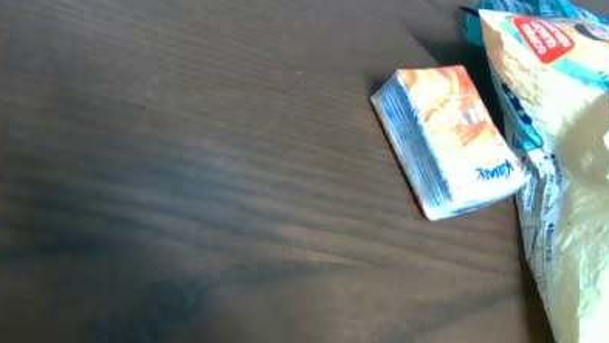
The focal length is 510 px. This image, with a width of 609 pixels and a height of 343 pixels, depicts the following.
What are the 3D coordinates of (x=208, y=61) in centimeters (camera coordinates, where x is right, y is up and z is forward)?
(-4.3, 4.9, 22.8)

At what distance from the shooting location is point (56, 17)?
0.201 metres

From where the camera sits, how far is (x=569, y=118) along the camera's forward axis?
25.8cm

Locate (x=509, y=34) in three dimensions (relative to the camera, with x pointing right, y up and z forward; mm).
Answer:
(99, 66, 252)

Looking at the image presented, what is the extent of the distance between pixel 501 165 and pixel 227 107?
135 millimetres

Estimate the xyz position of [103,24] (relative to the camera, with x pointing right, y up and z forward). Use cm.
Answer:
(-8.4, 6.1, 21.0)

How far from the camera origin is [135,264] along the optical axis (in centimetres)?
17.3

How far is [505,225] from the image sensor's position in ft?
0.901

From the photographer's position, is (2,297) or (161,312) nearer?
(2,297)

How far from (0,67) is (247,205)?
0.104 m

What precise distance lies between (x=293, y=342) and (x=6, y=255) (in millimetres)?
104

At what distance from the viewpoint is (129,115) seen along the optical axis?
19.7 centimetres

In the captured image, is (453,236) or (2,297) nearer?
(2,297)

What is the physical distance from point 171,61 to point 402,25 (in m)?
0.152

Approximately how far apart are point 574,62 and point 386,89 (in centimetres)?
8.9

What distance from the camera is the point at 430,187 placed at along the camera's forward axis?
0.241 metres

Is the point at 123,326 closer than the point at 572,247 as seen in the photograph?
Yes

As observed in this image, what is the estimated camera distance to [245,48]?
0.241 meters

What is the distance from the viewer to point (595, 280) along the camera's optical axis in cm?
23.4

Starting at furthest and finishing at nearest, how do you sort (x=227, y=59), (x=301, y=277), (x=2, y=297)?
(x=227, y=59) > (x=301, y=277) > (x=2, y=297)

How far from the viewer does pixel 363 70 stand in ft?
0.899

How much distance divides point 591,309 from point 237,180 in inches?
6.74

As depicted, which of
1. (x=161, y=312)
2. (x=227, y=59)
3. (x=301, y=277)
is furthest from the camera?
(x=227, y=59)
